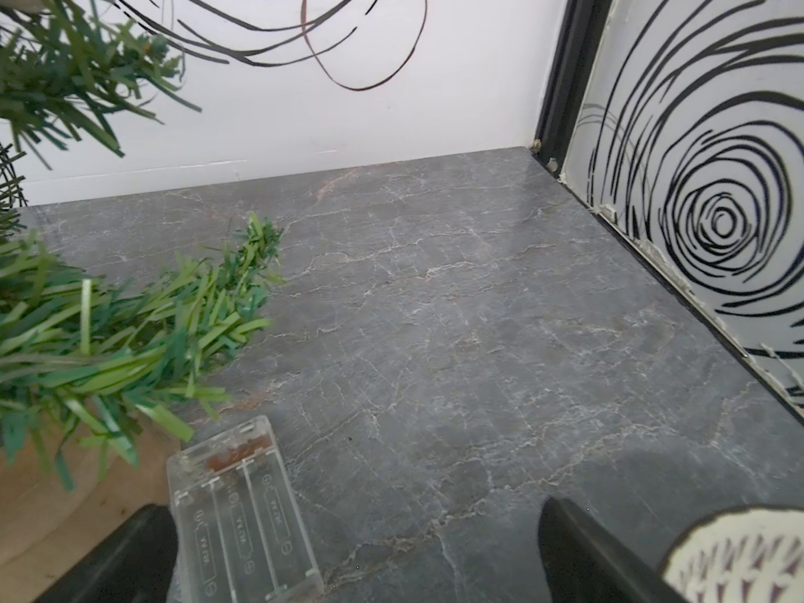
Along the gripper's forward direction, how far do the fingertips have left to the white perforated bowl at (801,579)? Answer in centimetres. Still 1.1 centimetres.
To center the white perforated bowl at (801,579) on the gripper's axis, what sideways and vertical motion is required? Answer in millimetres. Shift 139 millimetres right and 40 millimetres down.
